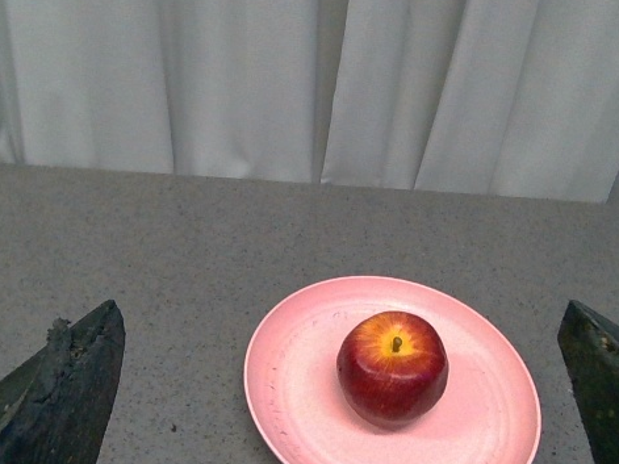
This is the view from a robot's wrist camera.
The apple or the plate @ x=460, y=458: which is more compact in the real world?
the apple
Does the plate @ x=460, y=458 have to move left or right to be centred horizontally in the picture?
left
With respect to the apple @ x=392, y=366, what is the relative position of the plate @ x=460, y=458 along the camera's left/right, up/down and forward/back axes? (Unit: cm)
5.3 centimetres to the right, 7.2 centimetres down, 1.7 centimetres forward
